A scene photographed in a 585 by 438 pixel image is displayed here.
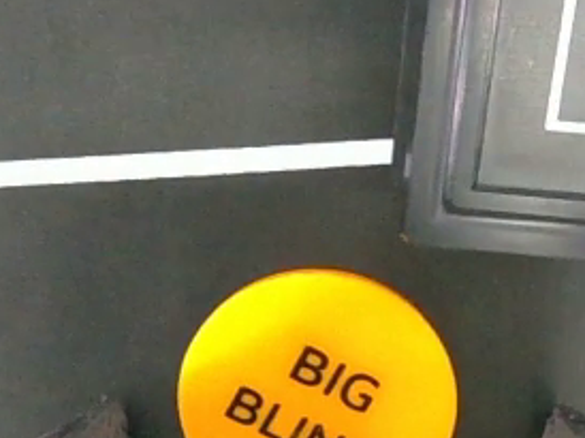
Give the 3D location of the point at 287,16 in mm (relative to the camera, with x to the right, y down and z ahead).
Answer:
(-1, -31, 133)

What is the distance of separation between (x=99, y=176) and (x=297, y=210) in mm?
33

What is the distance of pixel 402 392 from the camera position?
5.63 inches

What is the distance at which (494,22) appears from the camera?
3.74 inches

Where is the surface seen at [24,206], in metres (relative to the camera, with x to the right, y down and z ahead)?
(-0.045, -0.002, 0.144)

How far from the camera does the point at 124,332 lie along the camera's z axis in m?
0.148

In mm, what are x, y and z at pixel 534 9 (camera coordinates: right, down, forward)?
(27, -23, 95)

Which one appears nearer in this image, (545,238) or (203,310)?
(545,238)

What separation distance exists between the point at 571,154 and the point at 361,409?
0.213ft

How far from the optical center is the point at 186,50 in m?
0.136

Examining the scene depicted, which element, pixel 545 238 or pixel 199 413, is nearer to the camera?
pixel 545 238

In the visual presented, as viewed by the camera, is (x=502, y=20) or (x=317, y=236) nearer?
(x=502, y=20)

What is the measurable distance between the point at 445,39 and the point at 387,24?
0.039m

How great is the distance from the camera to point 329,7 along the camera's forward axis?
132mm

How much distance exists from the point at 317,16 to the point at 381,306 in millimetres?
48

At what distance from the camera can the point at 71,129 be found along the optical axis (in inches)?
5.52

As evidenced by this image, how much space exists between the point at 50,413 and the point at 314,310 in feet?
0.175

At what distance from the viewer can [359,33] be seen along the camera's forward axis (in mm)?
133

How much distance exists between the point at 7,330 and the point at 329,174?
6.4cm

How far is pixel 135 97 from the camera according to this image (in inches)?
5.44

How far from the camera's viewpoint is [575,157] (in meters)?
0.098
